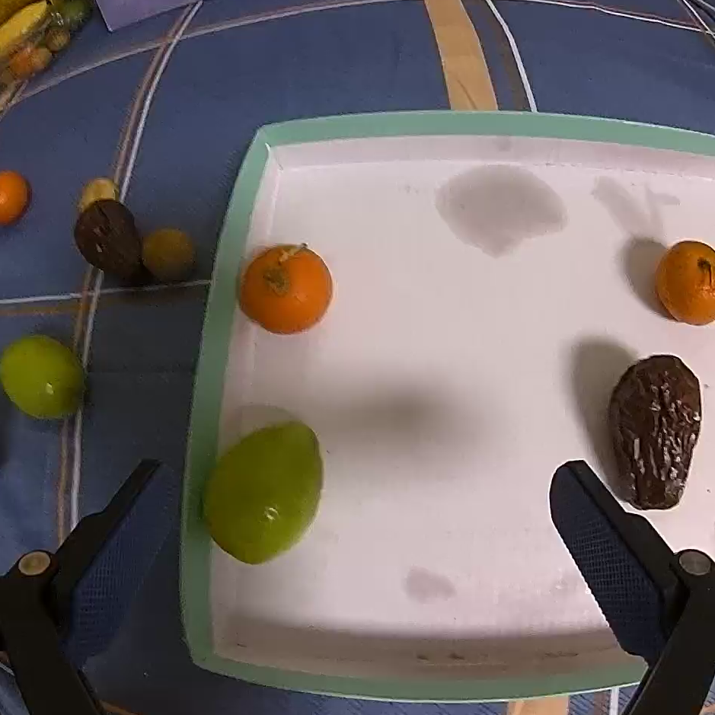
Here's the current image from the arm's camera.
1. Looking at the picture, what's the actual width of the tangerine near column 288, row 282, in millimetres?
roughly 34 mm
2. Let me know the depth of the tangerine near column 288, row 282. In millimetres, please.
roughly 170 mm
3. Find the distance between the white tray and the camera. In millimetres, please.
roughly 195 mm
